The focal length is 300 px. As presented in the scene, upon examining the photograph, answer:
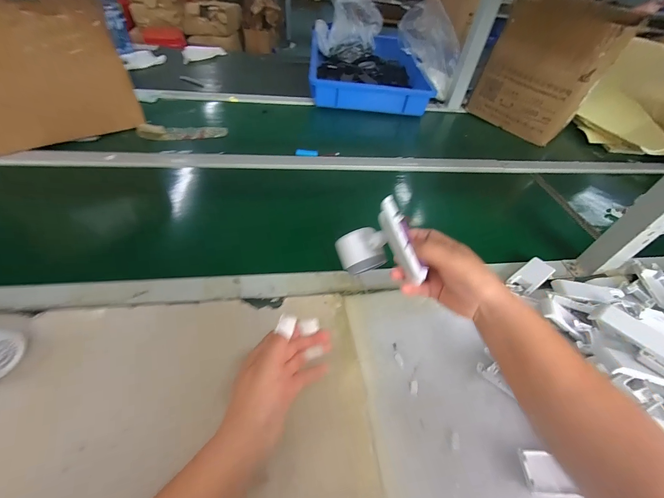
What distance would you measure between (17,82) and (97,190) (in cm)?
24.3

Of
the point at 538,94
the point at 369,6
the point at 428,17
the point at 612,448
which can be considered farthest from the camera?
the point at 369,6

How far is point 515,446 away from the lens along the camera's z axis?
0.34 m

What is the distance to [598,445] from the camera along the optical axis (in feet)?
0.78

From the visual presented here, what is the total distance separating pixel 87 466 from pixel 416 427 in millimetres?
345

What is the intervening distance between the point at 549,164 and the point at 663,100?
352 mm

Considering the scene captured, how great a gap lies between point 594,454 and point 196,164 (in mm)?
819

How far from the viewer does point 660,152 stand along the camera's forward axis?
2.742 ft

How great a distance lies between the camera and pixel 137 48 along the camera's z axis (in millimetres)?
982

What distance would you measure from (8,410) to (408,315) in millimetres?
482

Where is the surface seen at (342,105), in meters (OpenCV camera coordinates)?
(0.031, -0.423, 0.883)

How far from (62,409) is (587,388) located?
20.47 inches

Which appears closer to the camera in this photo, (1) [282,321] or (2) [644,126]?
(1) [282,321]

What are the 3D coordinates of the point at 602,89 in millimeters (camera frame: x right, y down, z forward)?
(826, -487, 916)

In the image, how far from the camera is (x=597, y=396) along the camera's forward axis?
242 millimetres

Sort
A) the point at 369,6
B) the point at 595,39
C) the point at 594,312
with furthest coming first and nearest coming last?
the point at 369,6 → the point at 595,39 → the point at 594,312

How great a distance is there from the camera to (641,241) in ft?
1.56

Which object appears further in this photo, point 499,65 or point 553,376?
point 499,65

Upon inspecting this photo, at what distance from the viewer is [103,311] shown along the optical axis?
40.3 cm

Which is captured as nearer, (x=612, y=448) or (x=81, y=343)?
(x=612, y=448)

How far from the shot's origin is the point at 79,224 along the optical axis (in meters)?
0.72

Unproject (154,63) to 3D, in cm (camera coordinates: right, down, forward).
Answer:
(-57.4, -59.9, 96.9)

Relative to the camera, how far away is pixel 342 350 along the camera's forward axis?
1.317 ft
